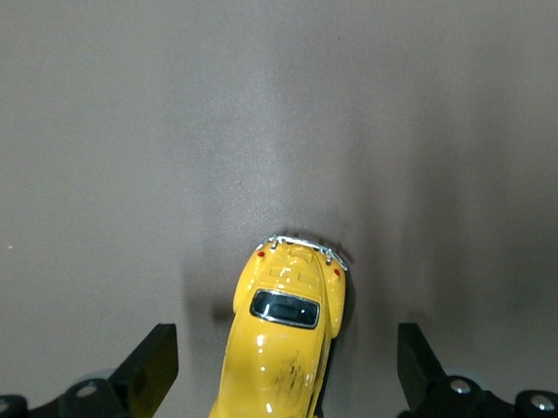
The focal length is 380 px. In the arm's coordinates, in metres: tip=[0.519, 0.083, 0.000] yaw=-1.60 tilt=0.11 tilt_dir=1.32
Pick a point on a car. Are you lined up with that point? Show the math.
Car: at (290, 286)
Spot straight below the gripper: (288, 331)
Gap right in the picture: about 0.005 m
Gap up in the picture: about 0.026 m
Picture right, in the arm's axes = (cos(yaw), sin(yaw)) = (cos(-1.60), sin(-1.60)) = (-0.029, -1.000)
Picture up, in the arm's axes = (-sin(yaw), cos(yaw)) = (1.000, -0.029)
Move = gap right * picture right + gap up * picture up = 0.005 * (-0.029, -1.000) + 0.026 * (1.000, -0.029) = (0.026, -0.006) m
New position = tip + move = (0.519, 0.083) + (0.026, -0.006) = (0.545, 0.077) m
Distance to move = sqrt(0.026^2 + (-0.006)^2) = 0.027 m
Lined up (within 0.02 m)? 0.027 >= 0.02, so no
